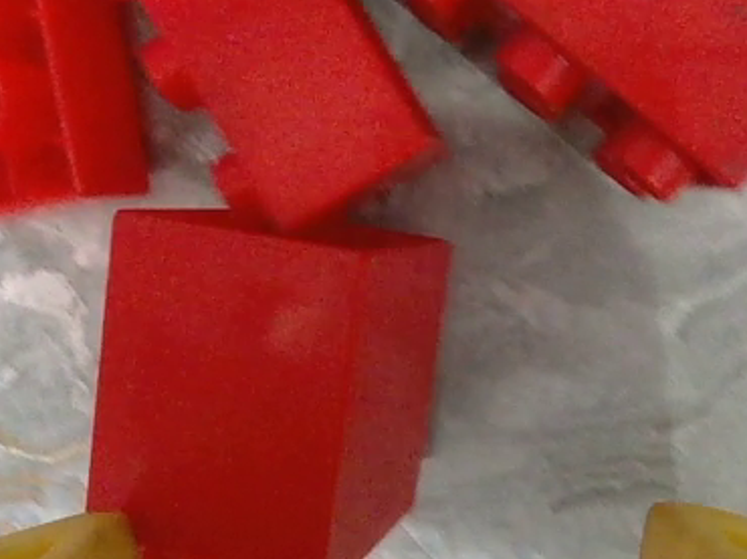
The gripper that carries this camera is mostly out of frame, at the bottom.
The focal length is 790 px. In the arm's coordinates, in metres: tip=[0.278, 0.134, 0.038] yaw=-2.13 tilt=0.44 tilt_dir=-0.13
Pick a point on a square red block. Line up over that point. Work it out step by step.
Square red block: pixel (269, 400)
Spot straight below the gripper: (399, 528)
Error right in the picture ≈ -0.011 m
Error up in the picture ≈ 0.019 m
Picture right, in the arm's axes = (cos(yaw), sin(yaw)) = (cos(-2.13), sin(-2.13)) = (-0.531, -0.848)
Picture up, in the arm's axes = (-sin(yaw), cos(yaw)) = (0.848, -0.531)
Move = error right × picture right + error up × picture up = -0.011 × (-0.531, -0.848) + 0.019 × (0.848, -0.531) = (0.022, -0.001) m
New position = tip + move = (0.278, 0.134) + (0.022, -0.001) = (0.300, 0.133) m
Distance to move = √(0.022² + (-0.001)²) = 0.022 m
Lined up before moving (within 0.02 m)? 0.022 ≥ 0.02, so no
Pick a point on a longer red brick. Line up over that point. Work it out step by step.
Longer red brick: pixel (221, 7)
Spot straight below the gripper: (399, 528)
Error right in the picture ≈ -0.015 m
Error up in the picture ≈ 0.061 m
Picture right, in the arm's axes = (cos(yaw), sin(yaw)) = (cos(-2.13), sin(-2.13)) = (-0.531, -0.848)
Picture up, in the arm's axes = (-sin(yaw), cos(yaw)) = (0.848, -0.531)
Move = error right × picture right + error up × picture up = -0.015 × (-0.531, -0.848) + 0.061 × (0.848, -0.531) = (0.060, -0.020) m
New position = tip + move = (0.278, 0.134) + (0.060, -0.020) = (0.338, 0.114) m
Distance to move = √(0.060² + (-0.020)²) = 0.063 m
Lined up before moving (within 0.02 m)? 0.063 ≥ 0.02, so no
